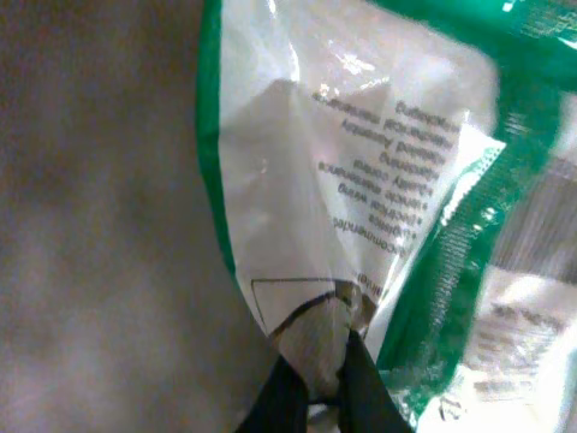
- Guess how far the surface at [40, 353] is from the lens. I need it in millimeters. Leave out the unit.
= 105
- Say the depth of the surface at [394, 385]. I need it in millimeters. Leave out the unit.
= 99
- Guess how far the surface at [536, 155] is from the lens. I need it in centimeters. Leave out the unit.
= 8.8
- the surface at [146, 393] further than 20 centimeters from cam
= No
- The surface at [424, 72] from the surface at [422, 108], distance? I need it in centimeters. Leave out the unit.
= 0.8
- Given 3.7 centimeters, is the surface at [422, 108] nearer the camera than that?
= No
